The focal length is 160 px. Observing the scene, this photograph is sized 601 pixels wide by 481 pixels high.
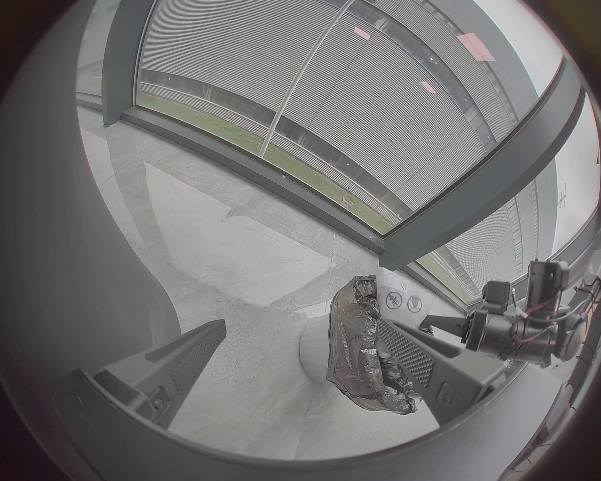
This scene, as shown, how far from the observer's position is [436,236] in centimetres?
48.9

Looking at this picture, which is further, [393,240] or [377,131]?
[393,240]

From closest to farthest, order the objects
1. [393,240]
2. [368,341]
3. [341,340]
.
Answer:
[368,341] < [341,340] < [393,240]

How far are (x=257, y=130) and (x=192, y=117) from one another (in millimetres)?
294

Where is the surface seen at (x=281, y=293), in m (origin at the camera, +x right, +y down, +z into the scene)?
(-0.051, 0.136, 0.422)

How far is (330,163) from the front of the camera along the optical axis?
1.822ft

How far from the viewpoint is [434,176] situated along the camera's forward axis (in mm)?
477

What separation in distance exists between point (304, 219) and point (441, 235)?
51.5cm

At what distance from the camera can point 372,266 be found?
67.4cm

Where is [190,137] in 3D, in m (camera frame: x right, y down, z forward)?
(-0.421, -0.402, 0.476)

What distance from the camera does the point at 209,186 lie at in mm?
469

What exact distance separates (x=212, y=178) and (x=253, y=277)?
37.0cm

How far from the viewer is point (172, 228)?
13.82 inches

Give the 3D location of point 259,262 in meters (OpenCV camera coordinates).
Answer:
(-0.114, 0.055, 0.434)

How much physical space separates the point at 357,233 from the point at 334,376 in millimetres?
547

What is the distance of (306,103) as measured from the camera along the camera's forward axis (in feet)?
1.352

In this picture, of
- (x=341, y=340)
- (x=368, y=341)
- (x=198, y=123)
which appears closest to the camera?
(x=368, y=341)

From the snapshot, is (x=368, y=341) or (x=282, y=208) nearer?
(x=368, y=341)

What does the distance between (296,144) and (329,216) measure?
0.296 m

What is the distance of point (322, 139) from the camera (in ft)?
1.626

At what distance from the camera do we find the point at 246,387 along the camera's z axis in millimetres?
265

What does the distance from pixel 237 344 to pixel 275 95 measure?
701 millimetres

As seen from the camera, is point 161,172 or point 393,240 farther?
point 393,240
